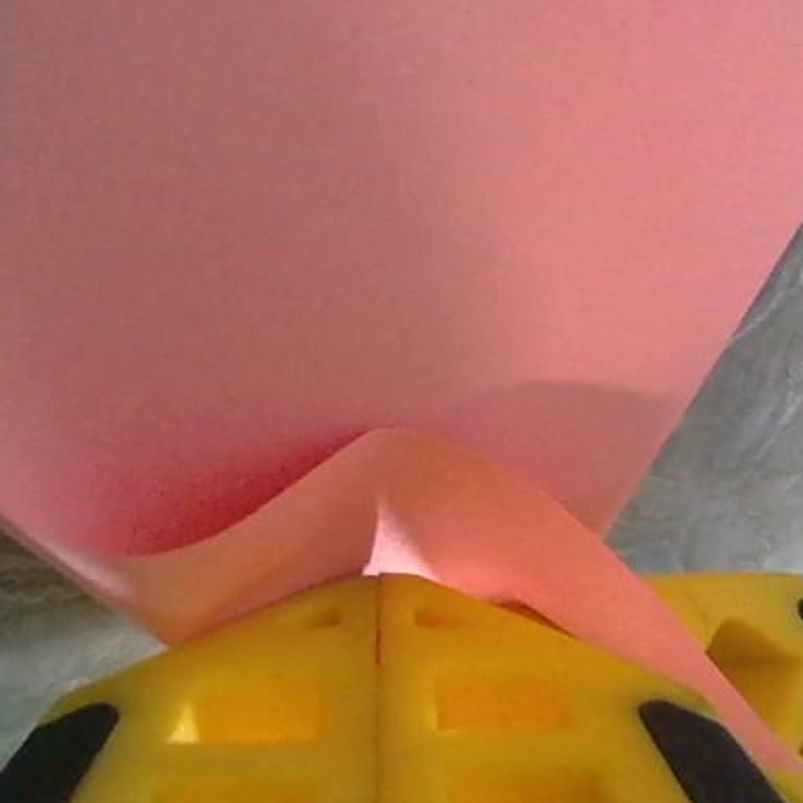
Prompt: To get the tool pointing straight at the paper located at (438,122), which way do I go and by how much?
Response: 0.005 metres right, 0.058 metres up

